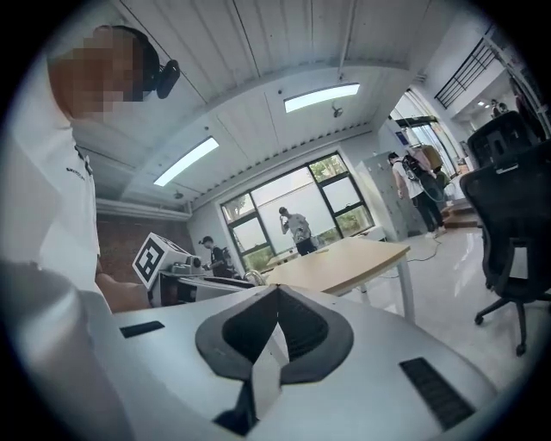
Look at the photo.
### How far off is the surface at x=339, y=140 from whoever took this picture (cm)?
274.5 cm.

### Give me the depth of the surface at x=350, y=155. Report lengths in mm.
2700 mm.

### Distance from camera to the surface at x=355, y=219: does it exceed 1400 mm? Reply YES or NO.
YES.

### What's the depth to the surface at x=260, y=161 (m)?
2.833 m.

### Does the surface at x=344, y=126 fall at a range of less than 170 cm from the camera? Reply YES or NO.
NO.

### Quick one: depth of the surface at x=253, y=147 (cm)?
229.9 cm.

